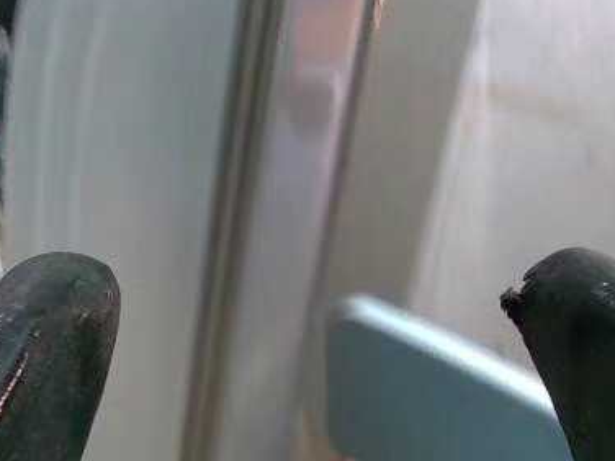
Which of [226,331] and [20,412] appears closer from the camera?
[20,412]

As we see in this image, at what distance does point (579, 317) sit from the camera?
0.284 feet

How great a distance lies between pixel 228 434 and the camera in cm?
21.4

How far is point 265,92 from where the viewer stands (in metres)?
0.187

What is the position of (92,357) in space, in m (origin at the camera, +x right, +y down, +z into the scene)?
(-0.028, 0.016, 0.084)

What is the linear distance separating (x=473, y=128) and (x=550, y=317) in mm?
878

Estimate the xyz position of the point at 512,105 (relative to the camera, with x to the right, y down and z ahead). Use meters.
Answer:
(0.273, -0.166, 0.900)

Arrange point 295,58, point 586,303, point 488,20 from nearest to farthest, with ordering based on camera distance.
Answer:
1. point 586,303
2. point 295,58
3. point 488,20

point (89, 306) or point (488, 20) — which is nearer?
point (89, 306)

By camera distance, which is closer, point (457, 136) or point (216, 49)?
point (216, 49)

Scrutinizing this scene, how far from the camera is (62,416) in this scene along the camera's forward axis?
0.075m

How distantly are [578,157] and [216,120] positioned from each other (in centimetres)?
76.3

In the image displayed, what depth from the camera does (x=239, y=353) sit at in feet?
0.680

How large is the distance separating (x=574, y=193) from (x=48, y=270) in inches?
34.25

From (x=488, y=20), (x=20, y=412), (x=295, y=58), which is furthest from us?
(x=488, y=20)

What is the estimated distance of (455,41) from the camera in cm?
87.6

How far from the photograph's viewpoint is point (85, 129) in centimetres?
23.0

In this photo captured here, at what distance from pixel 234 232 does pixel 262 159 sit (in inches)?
0.94

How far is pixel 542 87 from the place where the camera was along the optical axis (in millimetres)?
875

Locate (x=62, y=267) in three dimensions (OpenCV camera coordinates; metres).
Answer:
(-0.032, 0.005, 0.086)

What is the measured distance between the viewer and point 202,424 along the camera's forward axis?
0.213m

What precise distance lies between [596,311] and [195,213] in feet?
0.462

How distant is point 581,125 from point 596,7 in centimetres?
14.2
